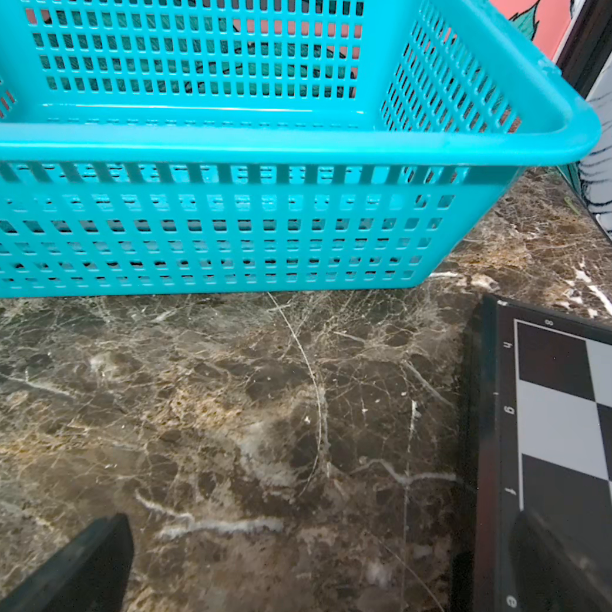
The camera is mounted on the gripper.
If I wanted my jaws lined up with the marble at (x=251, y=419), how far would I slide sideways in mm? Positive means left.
30
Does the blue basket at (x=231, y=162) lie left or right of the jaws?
left
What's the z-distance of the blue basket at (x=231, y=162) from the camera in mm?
131
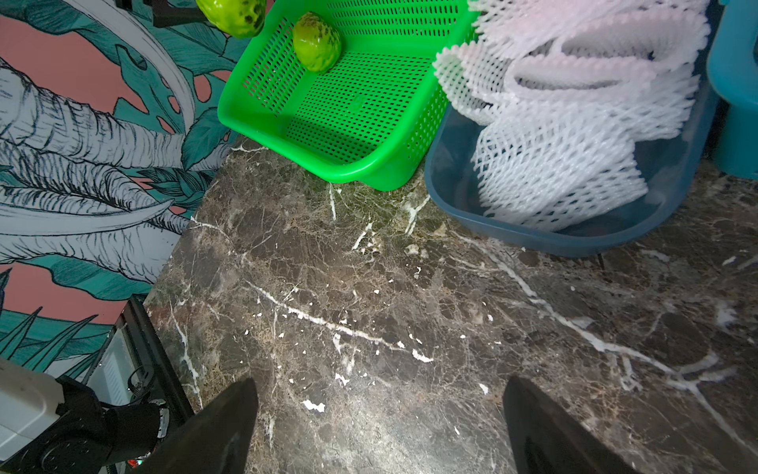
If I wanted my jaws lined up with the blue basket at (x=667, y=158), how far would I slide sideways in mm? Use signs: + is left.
-186
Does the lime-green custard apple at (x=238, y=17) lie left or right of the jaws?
left
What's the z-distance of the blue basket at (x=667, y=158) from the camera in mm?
170
